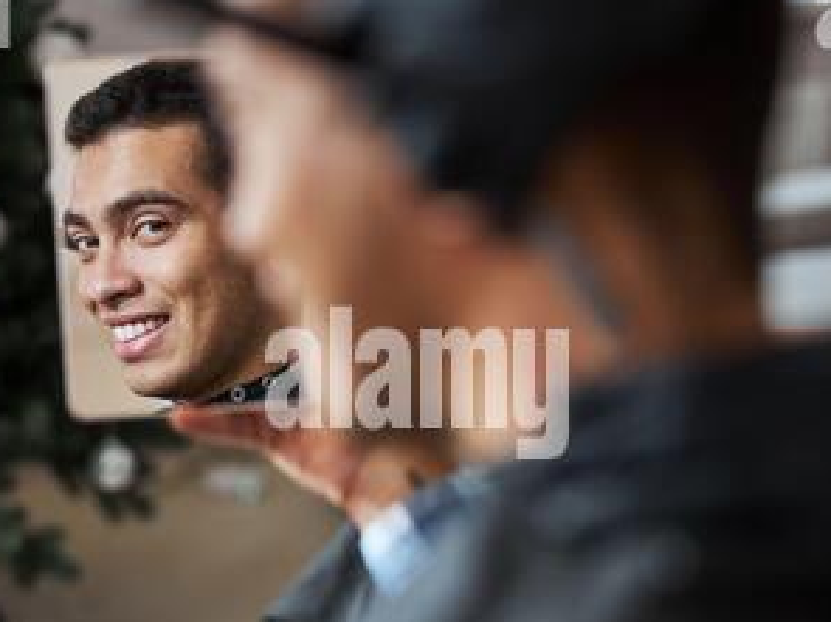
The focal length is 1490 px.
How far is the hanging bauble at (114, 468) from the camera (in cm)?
177.1
